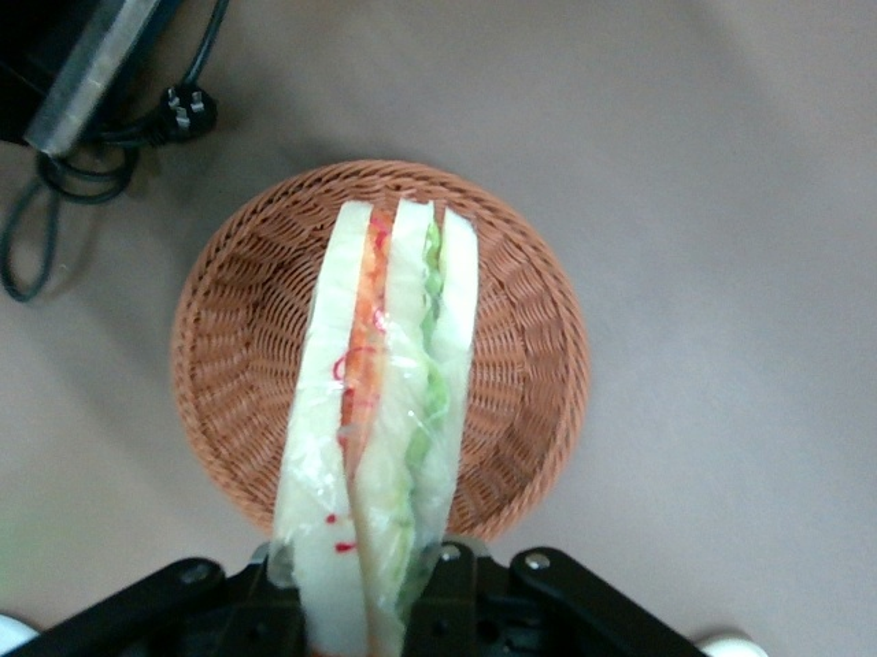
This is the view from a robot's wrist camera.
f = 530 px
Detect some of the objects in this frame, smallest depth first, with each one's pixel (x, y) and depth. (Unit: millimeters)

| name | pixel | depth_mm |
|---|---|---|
| black power plug | [187, 112] | 375 |
| brown wicker basket | [241, 316] | 402 |

